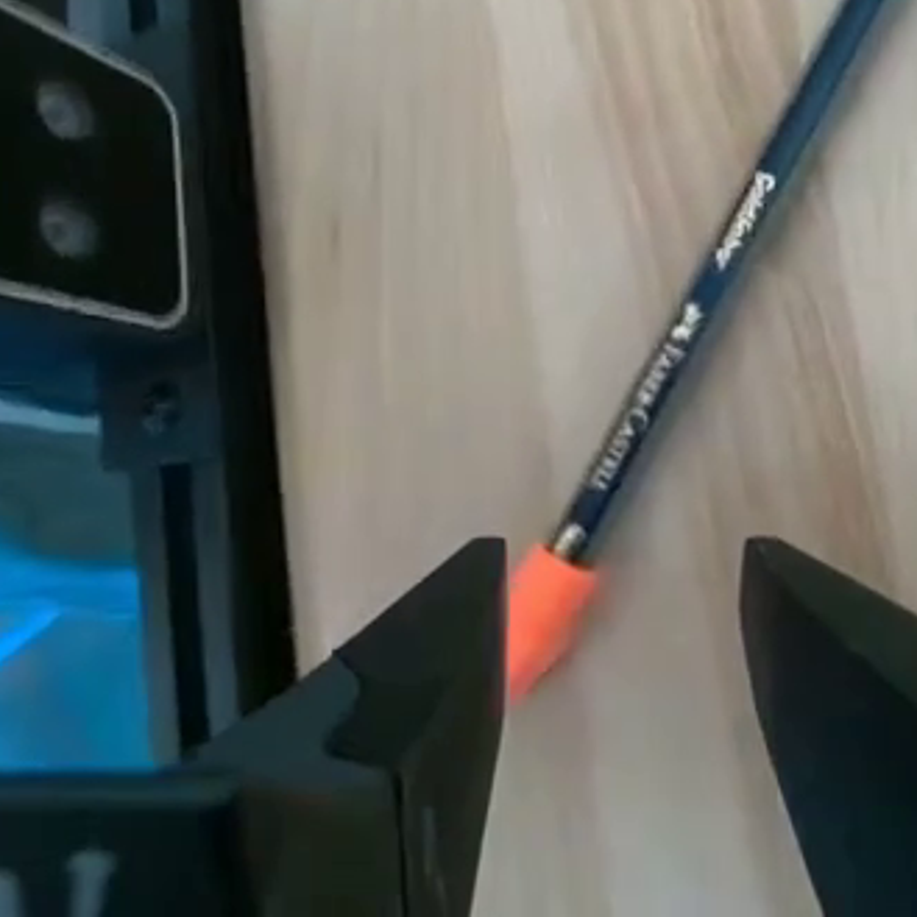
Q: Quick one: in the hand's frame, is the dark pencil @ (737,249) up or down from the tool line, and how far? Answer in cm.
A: up: 3 cm
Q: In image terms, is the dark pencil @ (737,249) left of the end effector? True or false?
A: false
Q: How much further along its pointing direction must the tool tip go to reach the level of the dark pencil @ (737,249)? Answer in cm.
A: 3 cm
